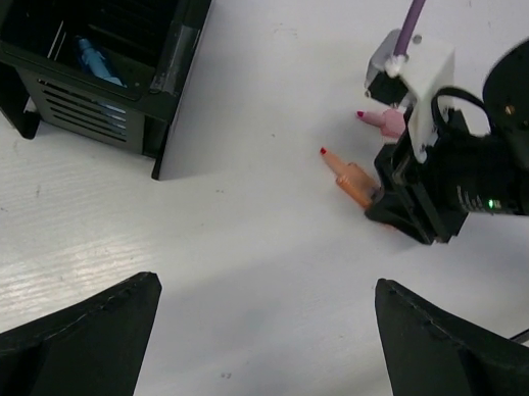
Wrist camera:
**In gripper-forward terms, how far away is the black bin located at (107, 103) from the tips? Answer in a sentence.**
The approach depth from the fingertips to the black bin located at (107, 103) is about 0.112 m.

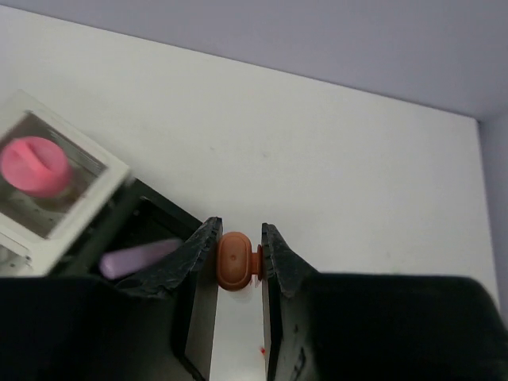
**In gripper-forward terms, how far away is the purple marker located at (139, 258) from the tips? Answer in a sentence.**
The approach depth from the fingertips to the purple marker located at (139, 258) is about 0.047 m.

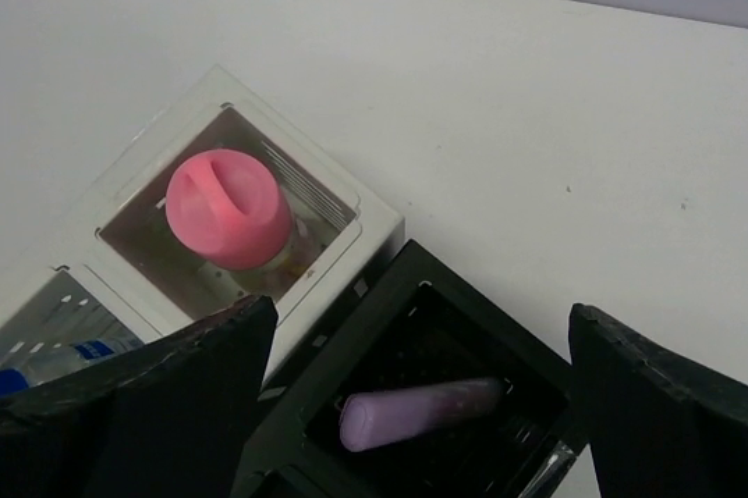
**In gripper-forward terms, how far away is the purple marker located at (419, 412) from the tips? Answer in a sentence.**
The approach depth from the fingertips to the purple marker located at (419, 412) is about 0.017 m.

